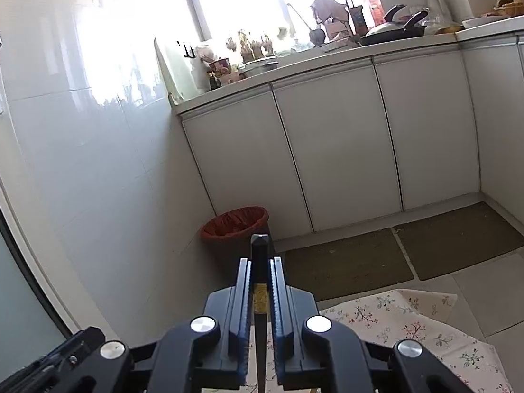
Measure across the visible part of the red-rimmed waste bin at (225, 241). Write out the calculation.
Physical span ≈ 22.9 cm
Edge pixels: (213, 256), (268, 226)
Span in pixels = √((268 − 213)² + (256 − 226)²) = 63 px
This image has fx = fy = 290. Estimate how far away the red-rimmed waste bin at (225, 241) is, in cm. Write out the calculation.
Depth = focal length × physical span / span in pixels = 290 × 22.9 / 63 = 105.4 cm
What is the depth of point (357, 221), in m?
1.207
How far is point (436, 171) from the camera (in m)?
1.063
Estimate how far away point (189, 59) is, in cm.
136.8
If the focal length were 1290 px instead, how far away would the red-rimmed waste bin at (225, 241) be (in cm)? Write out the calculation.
Depth = focal length × physical span / span in pixels = 1290 × 22.9 / 63 = 468.9 cm
